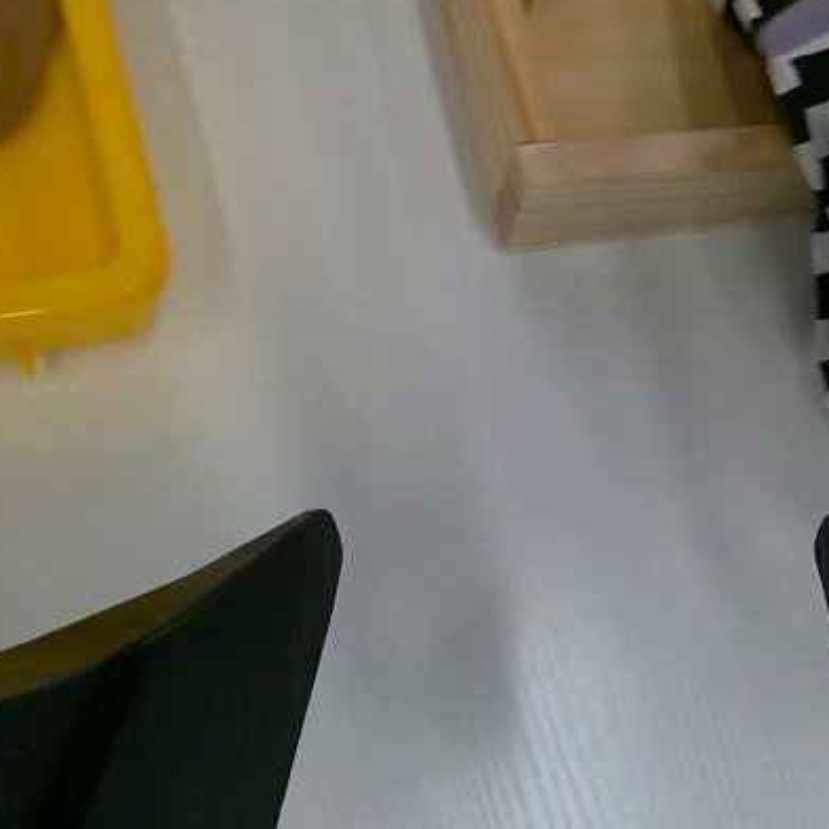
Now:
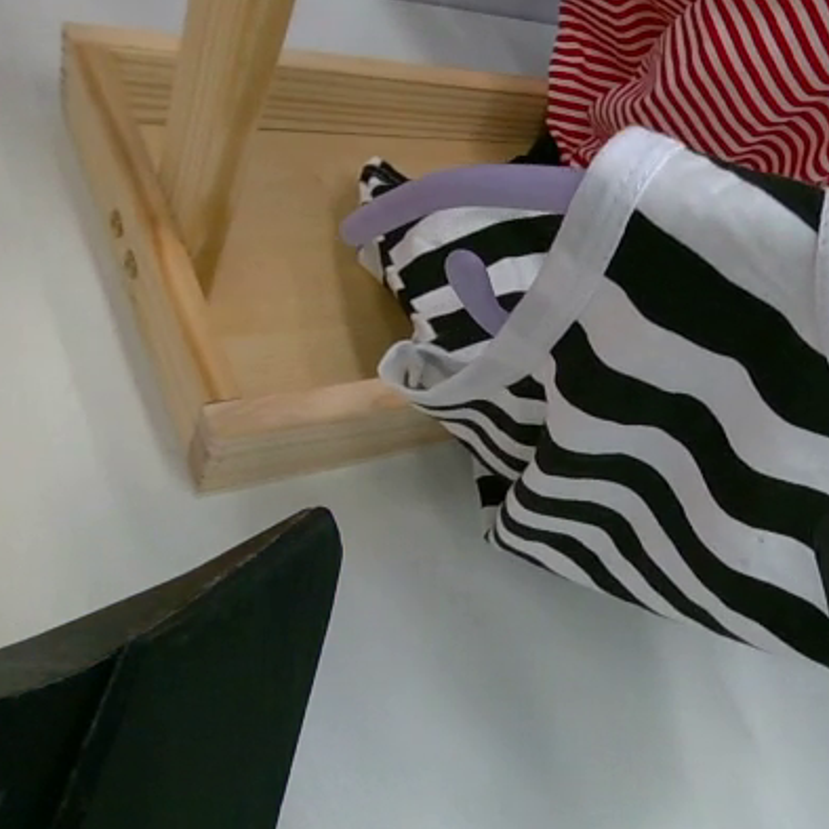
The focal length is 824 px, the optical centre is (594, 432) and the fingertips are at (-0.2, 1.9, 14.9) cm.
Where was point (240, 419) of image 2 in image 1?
[557, 166]
